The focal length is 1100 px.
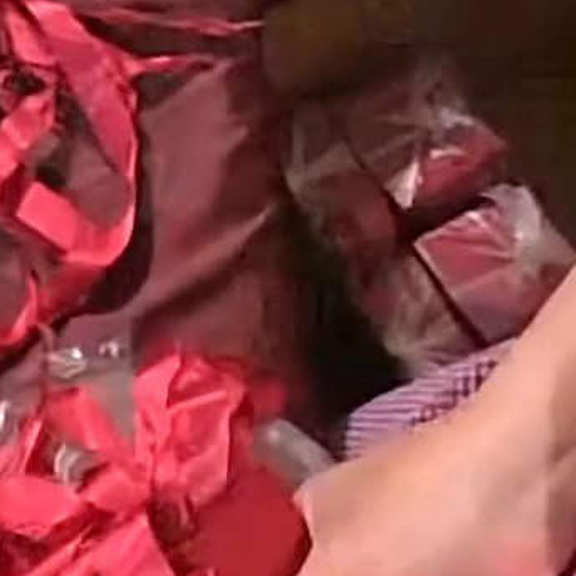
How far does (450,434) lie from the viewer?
346 mm

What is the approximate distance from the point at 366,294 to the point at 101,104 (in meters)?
0.55

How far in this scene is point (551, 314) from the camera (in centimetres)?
35.2

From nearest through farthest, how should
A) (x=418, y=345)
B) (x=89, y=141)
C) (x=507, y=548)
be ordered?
(x=507, y=548) → (x=89, y=141) → (x=418, y=345)

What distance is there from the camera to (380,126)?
116.7 cm

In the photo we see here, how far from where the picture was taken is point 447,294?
1.14 meters

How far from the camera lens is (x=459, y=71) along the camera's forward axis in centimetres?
116.5

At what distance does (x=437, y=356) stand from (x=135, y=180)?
587 millimetres

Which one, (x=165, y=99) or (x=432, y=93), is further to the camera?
(x=432, y=93)

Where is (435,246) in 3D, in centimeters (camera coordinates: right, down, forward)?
(15.6, -4.5, 118.7)

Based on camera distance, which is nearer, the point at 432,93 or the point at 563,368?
the point at 563,368

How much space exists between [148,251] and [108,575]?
231 mm

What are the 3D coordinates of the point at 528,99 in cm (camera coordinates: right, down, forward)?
(25.3, -20.0, 119.3)

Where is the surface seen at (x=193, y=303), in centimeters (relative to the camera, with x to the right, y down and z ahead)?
(-4.7, 0.8, 54.7)

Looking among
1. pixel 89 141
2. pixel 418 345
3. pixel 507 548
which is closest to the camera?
pixel 507 548

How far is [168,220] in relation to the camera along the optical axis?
0.55 m

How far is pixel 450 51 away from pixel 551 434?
0.87 m

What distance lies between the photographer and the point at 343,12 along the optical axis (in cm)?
109.7

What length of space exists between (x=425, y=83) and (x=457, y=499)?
87.5 cm

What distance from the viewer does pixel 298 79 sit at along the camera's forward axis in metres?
1.12

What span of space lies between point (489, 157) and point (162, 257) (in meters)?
0.73

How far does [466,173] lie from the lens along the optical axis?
1.20m

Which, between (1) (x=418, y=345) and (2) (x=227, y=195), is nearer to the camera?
(2) (x=227, y=195)
